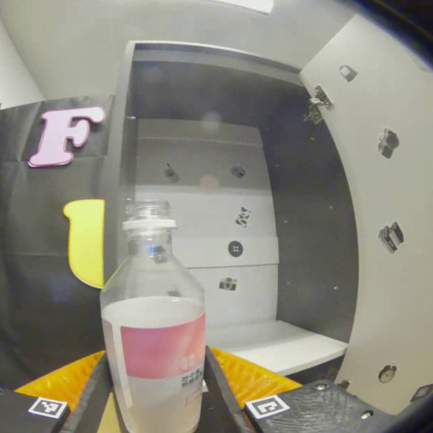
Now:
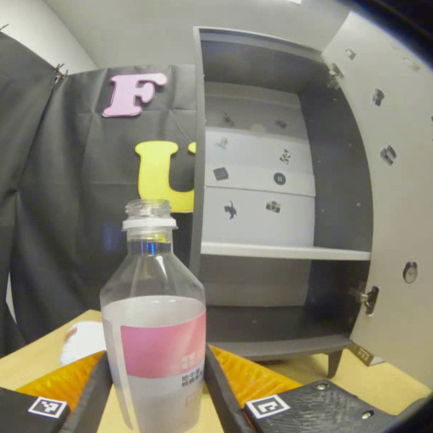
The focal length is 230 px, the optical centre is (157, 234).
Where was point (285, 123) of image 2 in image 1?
[243, 171]
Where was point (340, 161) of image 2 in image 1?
[317, 226]
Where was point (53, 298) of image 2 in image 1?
[0, 370]
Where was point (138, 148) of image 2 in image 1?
[68, 209]
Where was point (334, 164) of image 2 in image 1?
[308, 228]
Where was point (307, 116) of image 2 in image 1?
[271, 158]
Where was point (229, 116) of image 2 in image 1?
[173, 168]
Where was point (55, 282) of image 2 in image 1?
out of view
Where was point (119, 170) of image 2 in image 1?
[46, 238]
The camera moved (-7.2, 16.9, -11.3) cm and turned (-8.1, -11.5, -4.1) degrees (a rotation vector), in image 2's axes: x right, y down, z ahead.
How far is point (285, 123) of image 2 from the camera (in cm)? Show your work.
Same point in image 1: (243, 171)
Lens distortion: too large to triangulate
Depth by eye ~ 59.8 cm
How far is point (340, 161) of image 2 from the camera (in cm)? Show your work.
Same point in image 1: (317, 226)
Lens distortion: too large to triangulate
Depth by eye ~ 42.0 cm
